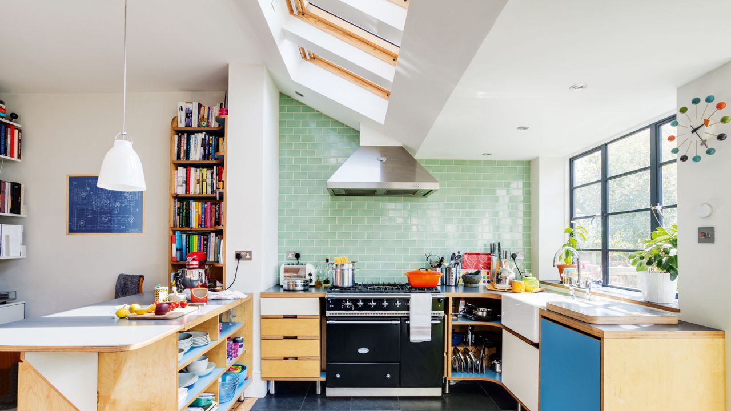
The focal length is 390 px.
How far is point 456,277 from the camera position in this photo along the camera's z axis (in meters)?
4.24

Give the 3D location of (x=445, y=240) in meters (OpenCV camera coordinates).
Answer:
(0.93, 0.41, 4.55)

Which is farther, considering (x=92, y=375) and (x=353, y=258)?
(x=353, y=258)

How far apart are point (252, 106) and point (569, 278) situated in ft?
10.7

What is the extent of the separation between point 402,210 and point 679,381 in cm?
287

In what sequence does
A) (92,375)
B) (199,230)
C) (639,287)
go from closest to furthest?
(92,375) < (639,287) < (199,230)

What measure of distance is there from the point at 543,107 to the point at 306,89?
222cm

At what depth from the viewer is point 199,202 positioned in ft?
12.9

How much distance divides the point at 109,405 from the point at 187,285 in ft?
4.17

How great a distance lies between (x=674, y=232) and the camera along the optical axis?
105 inches

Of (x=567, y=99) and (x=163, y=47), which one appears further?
(x=163, y=47)

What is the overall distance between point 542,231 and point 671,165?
63.9 inches

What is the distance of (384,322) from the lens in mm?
3658

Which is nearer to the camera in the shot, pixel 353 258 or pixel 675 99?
pixel 675 99

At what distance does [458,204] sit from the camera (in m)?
4.58

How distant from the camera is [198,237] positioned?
391 centimetres

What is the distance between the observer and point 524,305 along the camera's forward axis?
321cm

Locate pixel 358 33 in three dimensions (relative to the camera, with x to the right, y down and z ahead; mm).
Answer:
(-56, -1343, 3070)

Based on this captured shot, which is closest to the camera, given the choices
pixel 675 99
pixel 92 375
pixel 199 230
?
pixel 92 375

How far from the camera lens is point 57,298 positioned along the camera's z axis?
4.13m

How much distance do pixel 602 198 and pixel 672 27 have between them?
229 cm

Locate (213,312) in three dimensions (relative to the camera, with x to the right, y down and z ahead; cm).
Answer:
(-103, 72, 266)

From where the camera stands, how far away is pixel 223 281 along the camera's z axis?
3660 mm
